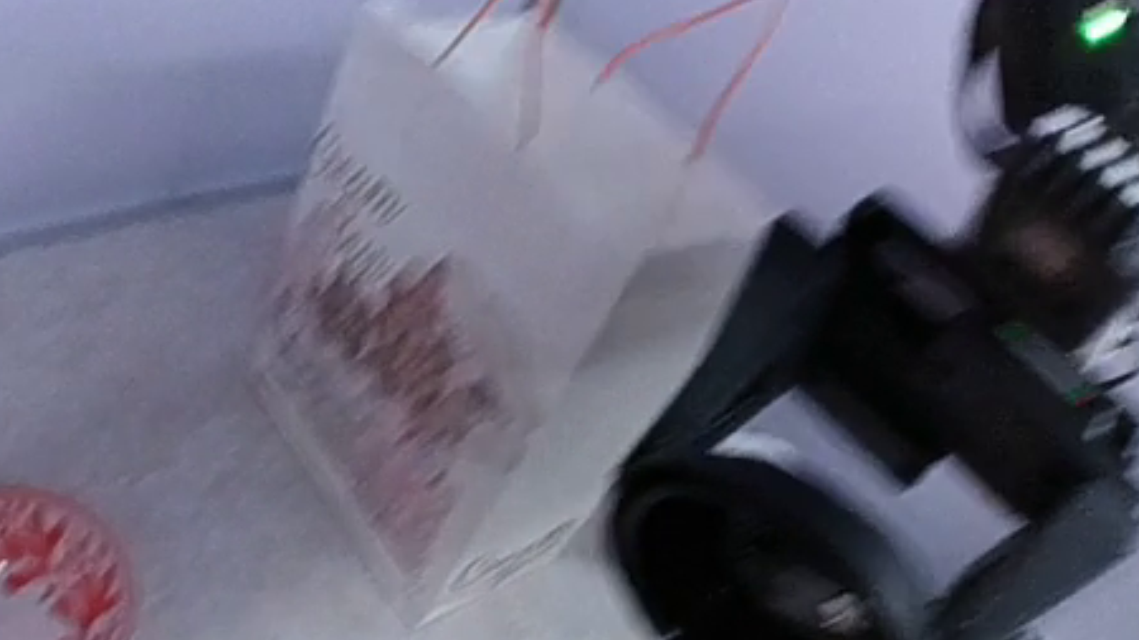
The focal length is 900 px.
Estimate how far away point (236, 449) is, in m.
0.526
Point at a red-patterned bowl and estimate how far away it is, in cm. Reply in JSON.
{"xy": [13, 575], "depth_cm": 38.4}
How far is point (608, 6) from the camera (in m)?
0.821
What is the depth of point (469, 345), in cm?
40.9
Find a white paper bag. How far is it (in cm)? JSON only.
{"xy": [515, 259], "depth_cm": 38.1}
